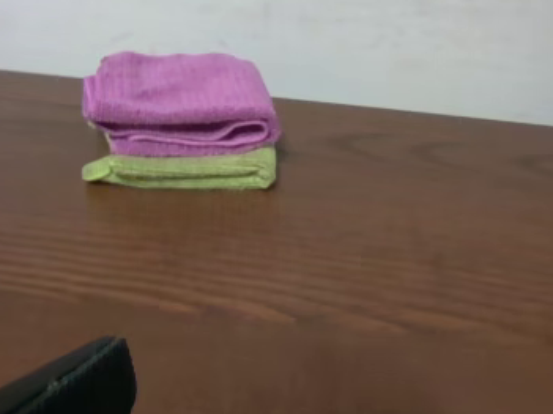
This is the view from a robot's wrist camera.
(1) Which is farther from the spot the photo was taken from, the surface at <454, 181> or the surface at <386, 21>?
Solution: The surface at <386, 21>.
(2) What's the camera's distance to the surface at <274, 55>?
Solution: 61.1 centimetres.
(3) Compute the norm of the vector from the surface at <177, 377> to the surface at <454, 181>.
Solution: 30.4 centimetres.
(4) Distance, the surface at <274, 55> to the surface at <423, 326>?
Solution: 39.7 centimetres.
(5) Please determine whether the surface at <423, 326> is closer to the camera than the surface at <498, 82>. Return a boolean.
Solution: True
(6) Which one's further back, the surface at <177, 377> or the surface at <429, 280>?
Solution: The surface at <429, 280>.
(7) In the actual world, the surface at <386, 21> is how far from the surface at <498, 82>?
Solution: 15.5 centimetres.
